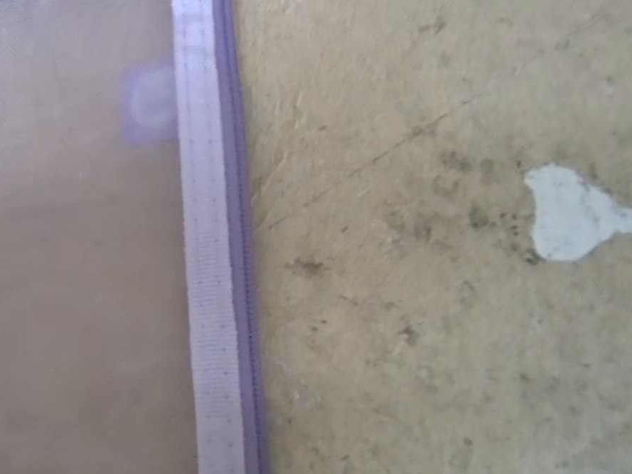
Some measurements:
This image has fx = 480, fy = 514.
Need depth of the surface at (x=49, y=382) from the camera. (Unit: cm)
9.2cm
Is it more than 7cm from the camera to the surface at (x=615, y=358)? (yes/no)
yes
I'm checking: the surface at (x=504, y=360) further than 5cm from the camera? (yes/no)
yes
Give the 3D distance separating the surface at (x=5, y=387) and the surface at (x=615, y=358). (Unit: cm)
12.4cm
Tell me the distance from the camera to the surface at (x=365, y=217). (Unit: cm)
11.0cm
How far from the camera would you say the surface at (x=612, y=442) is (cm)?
10.0cm
